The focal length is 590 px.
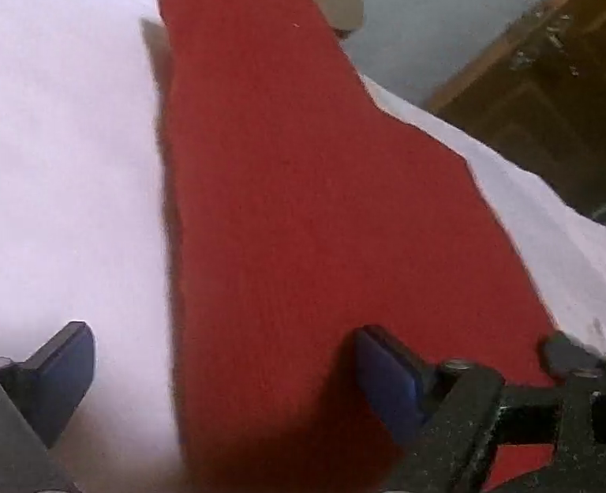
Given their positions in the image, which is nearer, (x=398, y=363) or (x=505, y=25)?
(x=398, y=363)

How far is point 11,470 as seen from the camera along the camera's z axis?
0.068m

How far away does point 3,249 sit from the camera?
13.6 centimetres

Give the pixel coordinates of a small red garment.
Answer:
(304, 186)

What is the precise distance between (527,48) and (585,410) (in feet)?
4.470

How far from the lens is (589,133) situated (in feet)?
5.079

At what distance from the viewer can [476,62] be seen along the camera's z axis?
55.03 inches

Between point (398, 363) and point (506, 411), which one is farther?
point (398, 363)

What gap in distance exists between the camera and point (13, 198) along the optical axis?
0.481ft

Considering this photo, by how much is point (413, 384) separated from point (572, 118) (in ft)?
5.194

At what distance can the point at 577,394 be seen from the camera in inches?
3.62

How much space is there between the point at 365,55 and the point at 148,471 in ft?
4.187

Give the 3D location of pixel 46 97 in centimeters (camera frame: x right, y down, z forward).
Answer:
(-8.4, -4.9, 17.8)

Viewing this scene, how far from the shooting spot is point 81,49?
207 millimetres

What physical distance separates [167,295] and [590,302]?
53.8cm

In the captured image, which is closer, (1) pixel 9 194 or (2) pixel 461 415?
(2) pixel 461 415

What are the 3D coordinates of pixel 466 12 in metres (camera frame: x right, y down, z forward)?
(0.393, -0.532, 1.268)

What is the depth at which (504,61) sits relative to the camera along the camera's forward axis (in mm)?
1315
